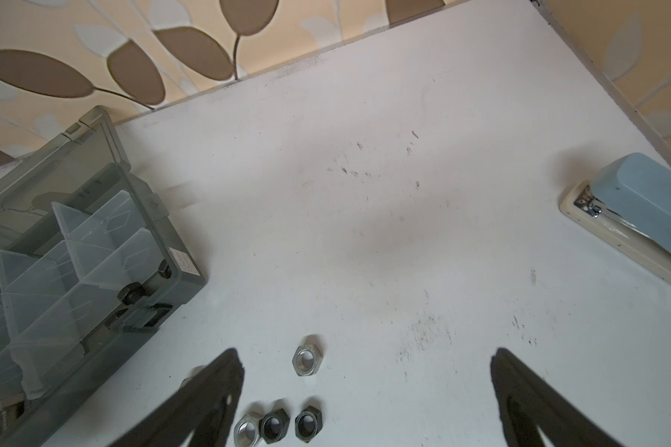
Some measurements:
- Moving your eyes upward from the bottom of the picture, which do you hit first: the silver nut located at (x=309, y=357) or the blue stapler?
= the silver nut
- If the blue stapler were pushed straight away from the silver nut located at (x=309, y=357), which way would it move from the camera's view, left or right?
= right
- Suppose the blue stapler is moved to where the silver nut located at (x=309, y=357) now sits. Which way does it go in the image, right or left?
= left
